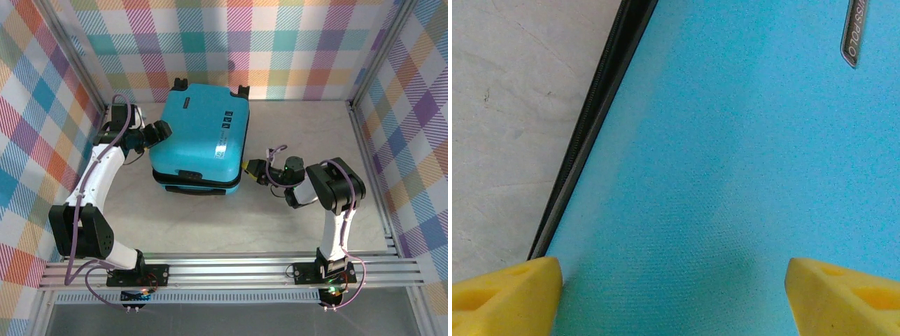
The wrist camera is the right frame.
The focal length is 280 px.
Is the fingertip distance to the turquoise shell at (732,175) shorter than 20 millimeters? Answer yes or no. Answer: No
